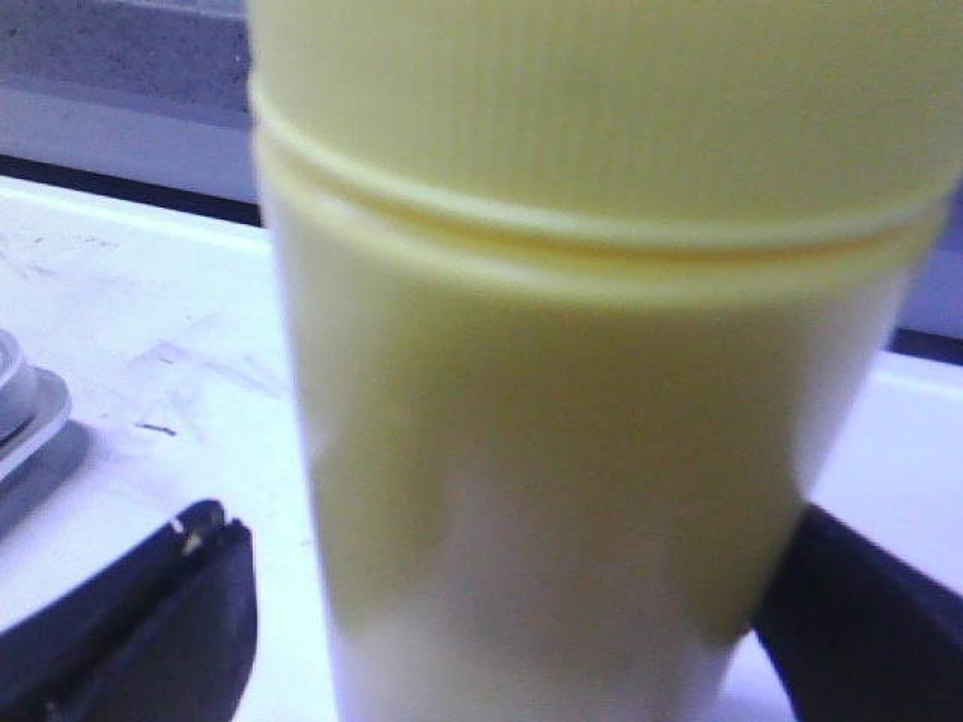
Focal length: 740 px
**Determine the lateral and vertical displacement of the end effector required to align it with the cup at (599, 244) in the tool frame. Report lengths in inches. Use a full sentence.**
The planar move that aligns the end effector with the cup at (599, 244) is 0.4 inches to the right and 2.1 inches up.

